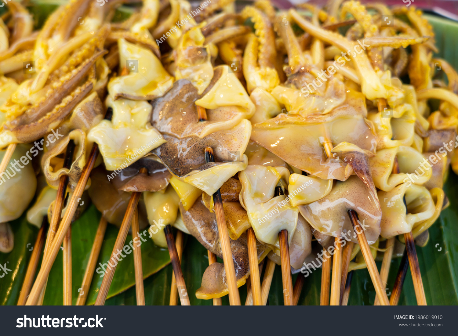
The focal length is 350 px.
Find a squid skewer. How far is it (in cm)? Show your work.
Location: (222, 229)
Edge pixels: (200, 106), (236, 304)
Apparent size = √((236 - 200)² + (304 - 106)²) = 201 px
True size ≈ 10.0 cm
Depth = focal length · true size / apparent size = 350 · 10.0 / 201 = 17.4 cm
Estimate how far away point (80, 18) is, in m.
0.244
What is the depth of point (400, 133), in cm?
20.9
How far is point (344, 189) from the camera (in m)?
0.188
